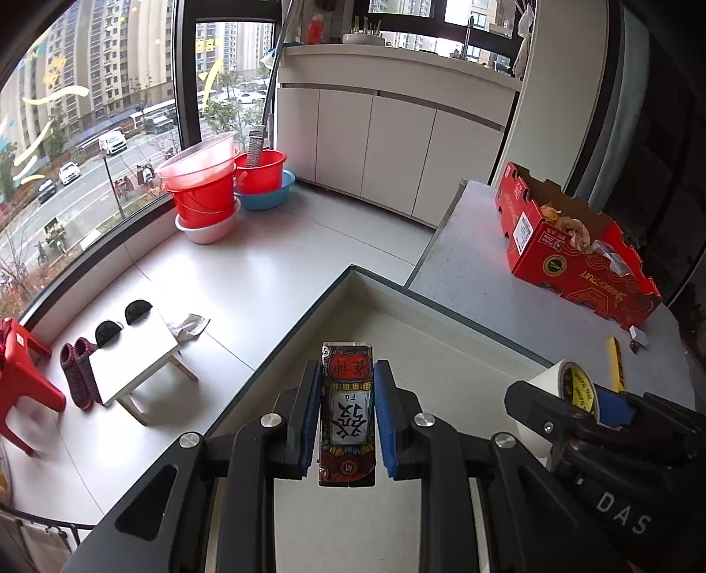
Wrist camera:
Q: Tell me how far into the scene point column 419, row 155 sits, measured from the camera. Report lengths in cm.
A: It's about 101.6 centimeters away.
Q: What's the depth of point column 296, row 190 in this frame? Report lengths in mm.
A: It's 1454 millimeters away.
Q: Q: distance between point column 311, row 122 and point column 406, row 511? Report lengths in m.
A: Approximately 1.475 meters.
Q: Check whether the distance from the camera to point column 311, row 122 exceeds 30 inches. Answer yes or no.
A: yes
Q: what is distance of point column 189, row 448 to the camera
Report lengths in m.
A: 0.060 meters.
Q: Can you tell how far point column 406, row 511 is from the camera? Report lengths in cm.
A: Maybe 12.8 centimeters.
